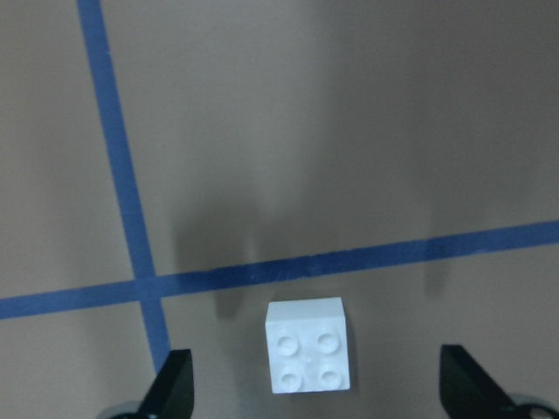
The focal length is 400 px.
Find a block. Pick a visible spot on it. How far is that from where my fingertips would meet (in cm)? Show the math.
Where the fingertips would meet: at (313, 356), depth ≈ 16.0 cm
Block: at (306, 329), depth ≈ 16.0 cm
Forward = object depth - fingertip depth = 16.0 - 16.0 = 0.0 cm
Right of the fingertips ≈ -0.3 cm
Down from the fingertips ≈ -1.1 cm
Distance = √(forward² + right² + down²) = √(0.0² + (-0.3)² + (-1.1)²) = 1.1 cm
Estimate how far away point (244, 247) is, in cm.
17.8
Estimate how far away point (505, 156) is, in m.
0.167
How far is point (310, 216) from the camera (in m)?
0.175
